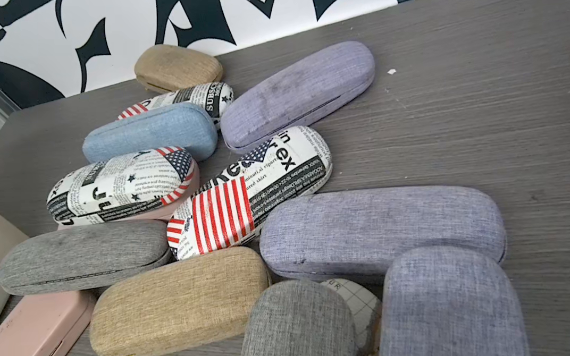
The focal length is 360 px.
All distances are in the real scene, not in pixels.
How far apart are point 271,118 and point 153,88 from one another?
0.24 metres

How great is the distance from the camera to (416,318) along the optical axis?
0.542 ft

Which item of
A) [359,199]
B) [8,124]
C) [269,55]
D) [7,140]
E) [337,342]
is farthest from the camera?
[8,124]

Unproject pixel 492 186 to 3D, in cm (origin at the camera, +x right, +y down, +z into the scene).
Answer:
(14.7, 0.7, 27.0)

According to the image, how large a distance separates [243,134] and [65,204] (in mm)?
178

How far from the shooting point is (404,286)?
0.585ft

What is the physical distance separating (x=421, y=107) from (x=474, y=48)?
7.8 centimetres

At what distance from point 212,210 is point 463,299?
0.19 metres

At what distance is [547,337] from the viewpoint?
0.20m

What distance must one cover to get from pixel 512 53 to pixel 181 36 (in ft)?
1.39

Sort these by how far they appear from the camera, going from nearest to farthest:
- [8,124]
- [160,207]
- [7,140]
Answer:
[160,207], [7,140], [8,124]

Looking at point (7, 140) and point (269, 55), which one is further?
point (7, 140)

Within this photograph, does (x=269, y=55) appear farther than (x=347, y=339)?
Yes

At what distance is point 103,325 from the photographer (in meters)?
0.26

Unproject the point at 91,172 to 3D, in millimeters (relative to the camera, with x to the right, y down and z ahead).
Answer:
(-186, -4, 331)

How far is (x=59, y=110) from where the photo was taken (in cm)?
61.5

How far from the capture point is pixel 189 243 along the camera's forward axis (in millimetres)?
289

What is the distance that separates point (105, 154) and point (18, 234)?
0.13 metres

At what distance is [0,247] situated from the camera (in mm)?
354

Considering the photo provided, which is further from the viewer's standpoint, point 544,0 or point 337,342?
point 544,0

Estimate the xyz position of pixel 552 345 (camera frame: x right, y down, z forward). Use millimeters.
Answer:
(147, 87, 200)

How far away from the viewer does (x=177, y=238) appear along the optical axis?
29.5 cm

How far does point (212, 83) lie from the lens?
41.8 cm
